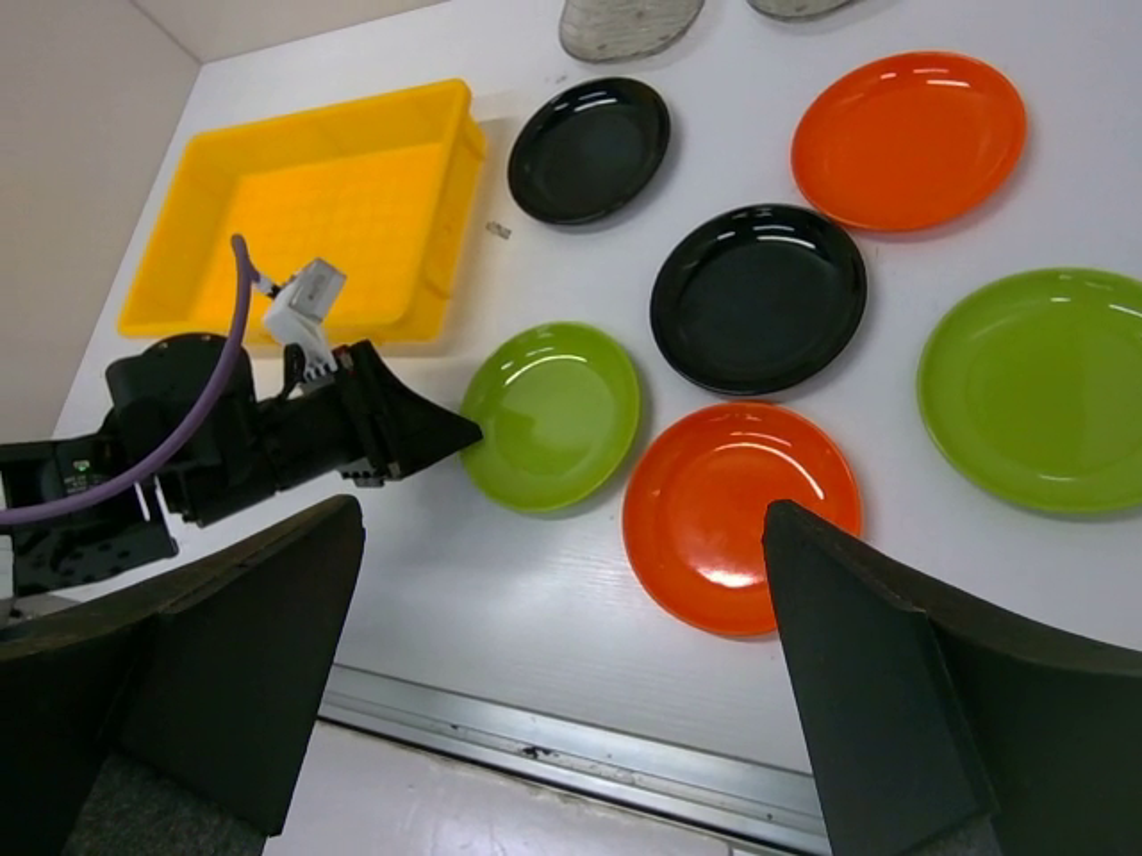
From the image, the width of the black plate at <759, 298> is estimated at 14.8 centimetres.
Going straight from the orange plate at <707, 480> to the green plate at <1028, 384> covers 20.2 centimetres.
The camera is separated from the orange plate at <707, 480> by 47.4 centimetres.
